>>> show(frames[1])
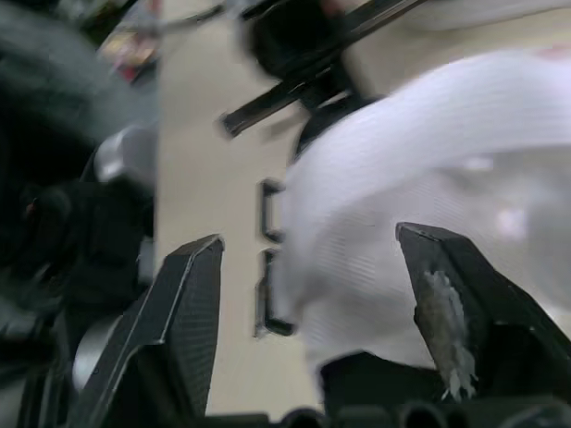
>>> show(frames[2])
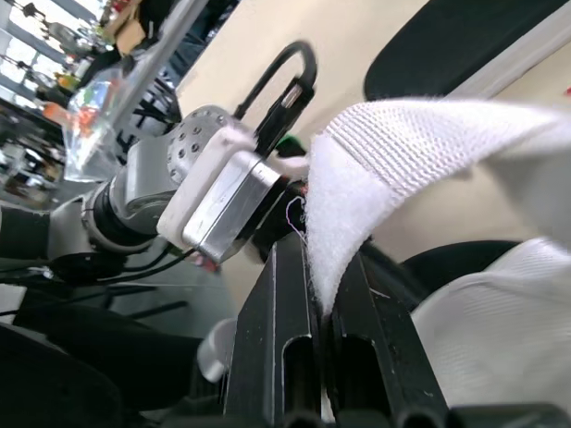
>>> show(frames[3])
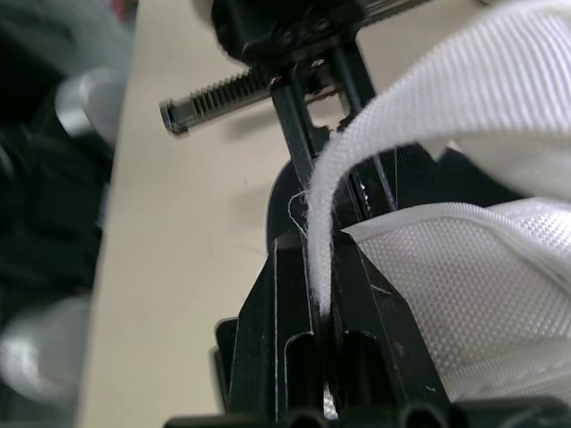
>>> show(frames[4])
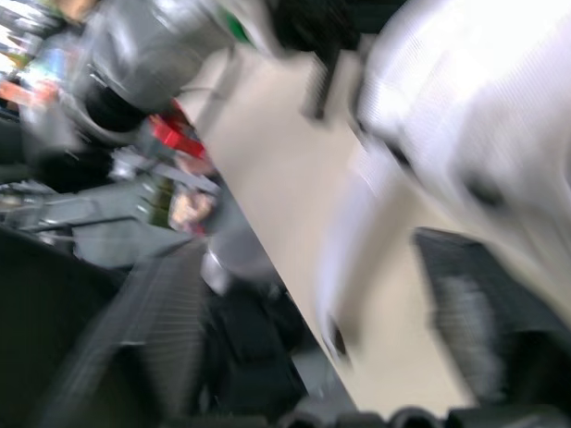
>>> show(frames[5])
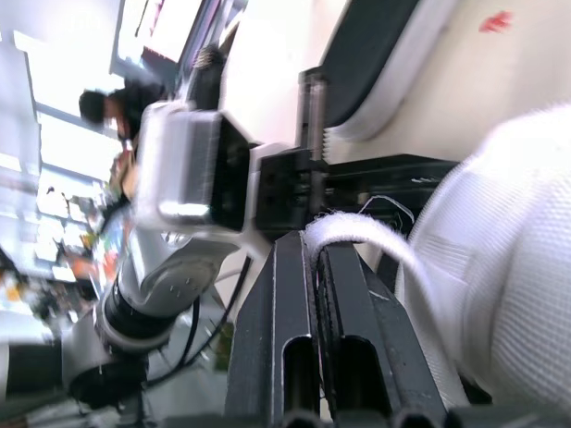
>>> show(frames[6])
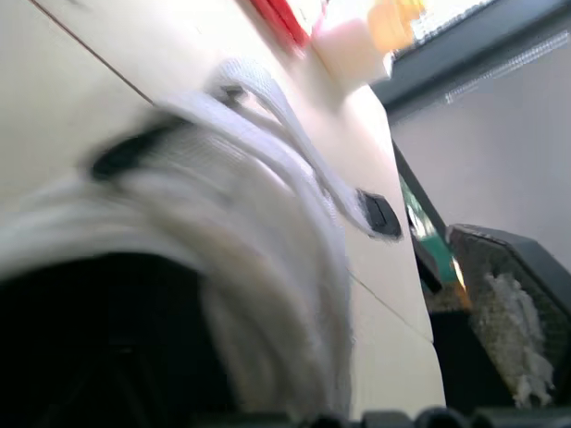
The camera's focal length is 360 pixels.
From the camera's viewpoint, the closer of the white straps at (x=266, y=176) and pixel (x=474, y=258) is pixel (x=474, y=258).
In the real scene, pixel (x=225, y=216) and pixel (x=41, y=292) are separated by 5.8 centimetres, point to point.
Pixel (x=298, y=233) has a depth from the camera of 13.2 centimetres.
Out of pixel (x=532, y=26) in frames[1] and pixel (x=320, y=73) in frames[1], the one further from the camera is pixel (x=532, y=26) in frames[1].
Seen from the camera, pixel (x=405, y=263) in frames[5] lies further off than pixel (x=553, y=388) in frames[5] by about 2.3 centimetres.
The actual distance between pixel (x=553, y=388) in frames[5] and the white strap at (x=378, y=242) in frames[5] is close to 4.3 centimetres.
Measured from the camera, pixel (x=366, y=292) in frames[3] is 6.9 centimetres away.
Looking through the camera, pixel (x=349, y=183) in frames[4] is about 19.5 centimetres away.
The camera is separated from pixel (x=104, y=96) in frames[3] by 34.9 centimetres.
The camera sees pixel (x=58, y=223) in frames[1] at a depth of 33.6 centimetres.
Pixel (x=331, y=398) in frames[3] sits 6.2 centimetres from the camera.
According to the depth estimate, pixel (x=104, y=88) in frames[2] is 118.3 centimetres from the camera.
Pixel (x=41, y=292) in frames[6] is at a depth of 9.2 centimetres.
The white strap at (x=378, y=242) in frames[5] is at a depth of 8.9 centimetres.
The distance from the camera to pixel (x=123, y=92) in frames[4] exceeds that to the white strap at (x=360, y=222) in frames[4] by 6.1 centimetres.
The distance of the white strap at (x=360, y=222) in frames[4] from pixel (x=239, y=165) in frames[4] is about 13.1 centimetres.
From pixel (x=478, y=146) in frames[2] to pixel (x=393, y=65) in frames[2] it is 19.9 centimetres.
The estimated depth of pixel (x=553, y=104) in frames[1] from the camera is 9.5 centimetres.
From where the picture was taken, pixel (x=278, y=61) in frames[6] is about 39.3 centimetres away.
